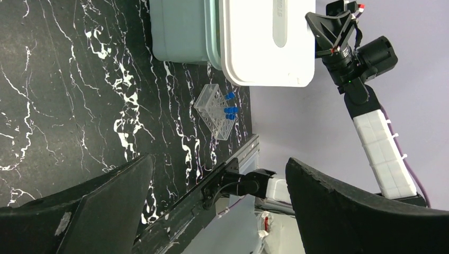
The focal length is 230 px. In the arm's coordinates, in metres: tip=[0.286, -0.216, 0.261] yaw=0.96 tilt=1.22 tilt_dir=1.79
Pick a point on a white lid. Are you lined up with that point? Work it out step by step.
White lid: pixel (259, 63)
Where the gripper would land if it went straight down: (36, 132)
Offset right in the image ≈ 0.204 m
Offset up in the image ≈ 0.094 m
Image right, in the arm's axes = (cos(yaw), sin(yaw)) = (cos(0.96), sin(0.96)) = (0.574, 0.819)
Image up, in the arm's axes = (-sin(yaw), cos(yaw)) = (-0.819, 0.574)
Move = offset right * image right + offset up * image up = 0.204 * (0.574, 0.819) + 0.094 * (-0.819, 0.574) = (0.040, 0.221) m
New position = tip + move = (0.286, -0.216) + (0.040, 0.221) = (0.326, 0.005) m
Length of the move = sqrt(0.040^2 + 0.221^2) = 0.225 m
Lined up (within 0.02 m)? 0.225 >= 0.02, so no
